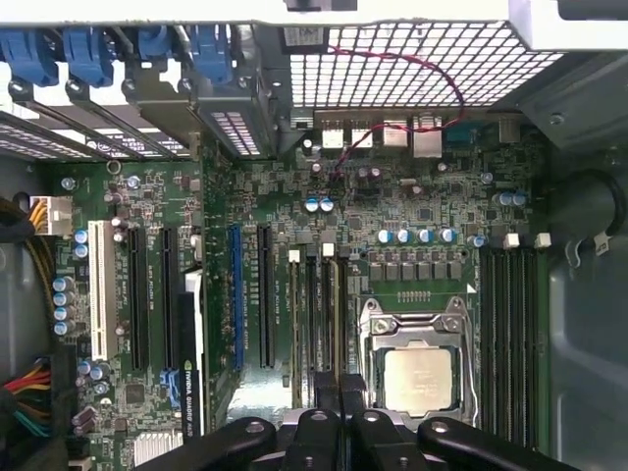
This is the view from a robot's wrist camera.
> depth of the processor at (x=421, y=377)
I'd estimate 24.7 centimetres.
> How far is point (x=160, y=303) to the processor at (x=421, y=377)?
My estimate is 17.4 centimetres.
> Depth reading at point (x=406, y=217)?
Around 25.3 centimetres.
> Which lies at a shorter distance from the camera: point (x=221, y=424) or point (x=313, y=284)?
It looks like point (x=221, y=424) is nearer.
